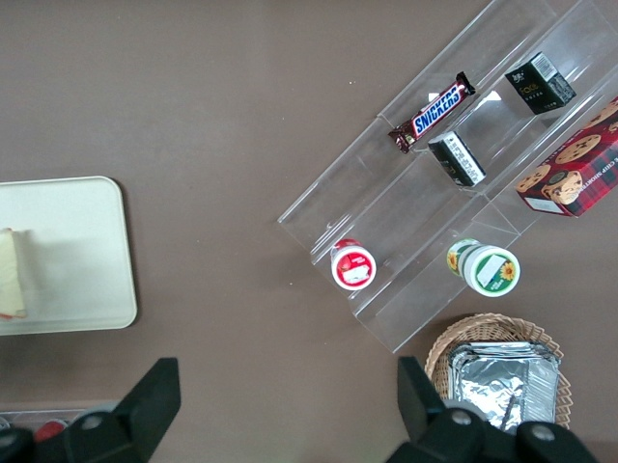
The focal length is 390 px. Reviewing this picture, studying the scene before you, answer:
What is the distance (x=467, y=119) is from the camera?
0.570 m

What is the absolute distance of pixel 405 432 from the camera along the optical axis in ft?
2.353

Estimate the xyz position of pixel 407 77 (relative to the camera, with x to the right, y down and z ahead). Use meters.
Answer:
(0.140, -0.227, 0.577)

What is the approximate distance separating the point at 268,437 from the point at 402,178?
1.615 ft

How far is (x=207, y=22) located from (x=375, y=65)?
0.255m

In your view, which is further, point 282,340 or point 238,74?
point 282,340

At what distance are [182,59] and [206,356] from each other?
0.472m

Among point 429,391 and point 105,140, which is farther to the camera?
point 105,140

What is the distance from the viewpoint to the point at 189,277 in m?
0.623

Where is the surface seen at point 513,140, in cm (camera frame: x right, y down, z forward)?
(29.9, -13.4, 58.2)

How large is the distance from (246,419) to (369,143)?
504 millimetres

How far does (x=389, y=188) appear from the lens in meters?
0.599

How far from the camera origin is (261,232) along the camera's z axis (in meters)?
0.613

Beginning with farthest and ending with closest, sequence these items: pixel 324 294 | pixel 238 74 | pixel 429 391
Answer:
pixel 324 294 > pixel 238 74 > pixel 429 391

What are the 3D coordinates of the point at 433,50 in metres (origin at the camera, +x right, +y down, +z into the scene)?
(0.175, -0.265, 0.572)

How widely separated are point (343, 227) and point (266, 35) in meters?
0.309

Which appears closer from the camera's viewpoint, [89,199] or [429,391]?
[429,391]

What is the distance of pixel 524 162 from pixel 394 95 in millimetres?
212

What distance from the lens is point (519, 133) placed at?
0.580 meters

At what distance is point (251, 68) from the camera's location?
57.6cm

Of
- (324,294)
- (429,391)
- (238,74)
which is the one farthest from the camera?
(324,294)

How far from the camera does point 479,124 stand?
58.3 cm

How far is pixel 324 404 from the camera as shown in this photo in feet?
2.150
